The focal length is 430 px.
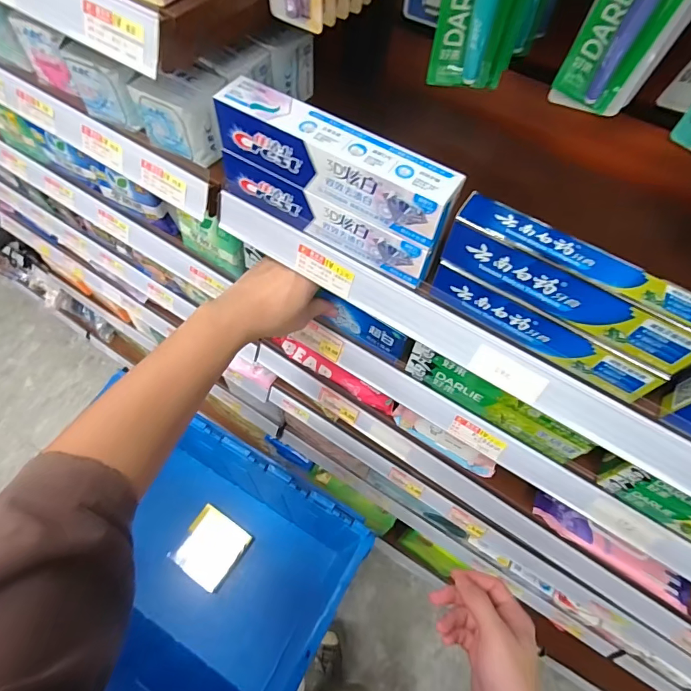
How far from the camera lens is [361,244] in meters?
0.382

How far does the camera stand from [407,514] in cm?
110.8

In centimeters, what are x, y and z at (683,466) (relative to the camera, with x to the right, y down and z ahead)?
(27.2, 9.8, 34.6)

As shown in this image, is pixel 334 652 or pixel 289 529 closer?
pixel 289 529

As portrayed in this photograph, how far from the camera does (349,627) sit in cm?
139.9

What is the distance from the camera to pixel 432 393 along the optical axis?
509mm

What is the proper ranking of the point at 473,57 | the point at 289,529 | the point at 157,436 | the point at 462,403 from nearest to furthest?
1. the point at 473,57
2. the point at 157,436
3. the point at 462,403
4. the point at 289,529

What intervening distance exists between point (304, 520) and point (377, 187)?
0.928 m

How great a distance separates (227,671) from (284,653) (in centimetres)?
12.6

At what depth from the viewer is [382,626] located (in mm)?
1408

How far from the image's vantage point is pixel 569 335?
12.89 inches

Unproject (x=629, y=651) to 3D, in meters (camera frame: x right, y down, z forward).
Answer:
(0.609, 0.657, 0.922)

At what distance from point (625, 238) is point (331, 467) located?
92.8 centimetres

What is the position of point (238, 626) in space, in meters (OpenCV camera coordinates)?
(-0.246, 0.649, 0.992)

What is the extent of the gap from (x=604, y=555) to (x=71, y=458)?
2.101 ft

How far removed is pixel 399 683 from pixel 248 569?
2.379 feet

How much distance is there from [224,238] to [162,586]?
0.893m

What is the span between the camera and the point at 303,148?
340 millimetres

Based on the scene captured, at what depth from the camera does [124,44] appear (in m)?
0.325

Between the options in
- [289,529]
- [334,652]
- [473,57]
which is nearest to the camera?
[473,57]

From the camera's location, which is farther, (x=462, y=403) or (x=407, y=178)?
(x=462, y=403)

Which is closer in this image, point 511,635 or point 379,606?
point 511,635

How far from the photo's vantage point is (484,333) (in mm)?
368
